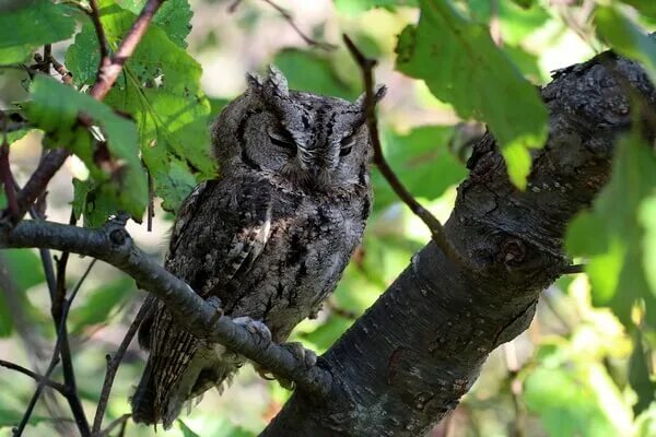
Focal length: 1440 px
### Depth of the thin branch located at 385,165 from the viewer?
~77.4 cm

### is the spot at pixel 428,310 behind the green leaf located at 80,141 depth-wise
Yes

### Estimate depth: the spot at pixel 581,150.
~92.7 cm

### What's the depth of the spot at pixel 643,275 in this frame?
~68.3 cm

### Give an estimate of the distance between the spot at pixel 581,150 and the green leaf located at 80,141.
~33.5 cm

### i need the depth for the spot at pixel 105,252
~82.7 cm

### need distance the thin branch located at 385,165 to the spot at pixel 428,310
~25.9 cm

